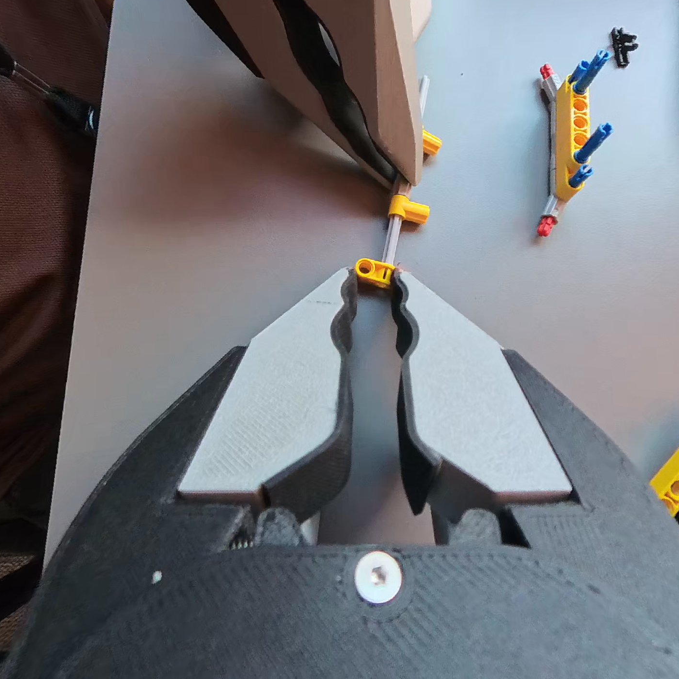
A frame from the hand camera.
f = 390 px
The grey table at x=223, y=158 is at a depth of 17 centimeters.
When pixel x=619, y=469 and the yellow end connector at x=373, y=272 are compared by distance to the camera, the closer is pixel x=619, y=469.
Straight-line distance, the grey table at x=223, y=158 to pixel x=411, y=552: 16 centimeters.
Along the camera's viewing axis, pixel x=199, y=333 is 15 centimeters out.
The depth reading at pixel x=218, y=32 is 14 centimeters.
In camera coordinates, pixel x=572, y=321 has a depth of 15 centimeters.
